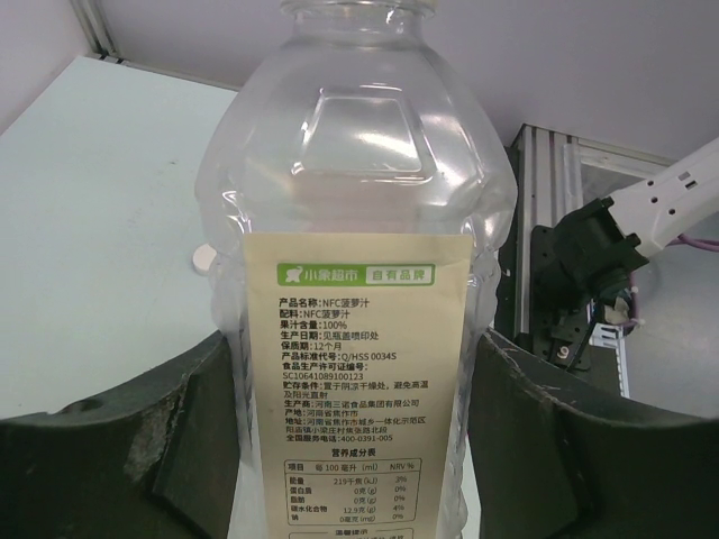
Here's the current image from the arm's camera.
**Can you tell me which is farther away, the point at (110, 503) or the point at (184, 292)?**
Measured from the camera, the farther of the point at (110, 503) and the point at (184, 292) is the point at (184, 292).

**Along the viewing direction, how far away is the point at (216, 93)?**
Judging by eye, the point at (216, 93) is 69.0 cm from the camera.

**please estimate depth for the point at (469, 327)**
The camera is separated from the point at (469, 327) by 12.1 cm.

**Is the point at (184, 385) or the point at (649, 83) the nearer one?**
Looking at the point at (184, 385) and the point at (649, 83), the camera sits closer to the point at (184, 385).

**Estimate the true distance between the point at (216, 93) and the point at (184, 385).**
Going straight from the point at (216, 93) to the point at (184, 385) covers 70.1 cm.

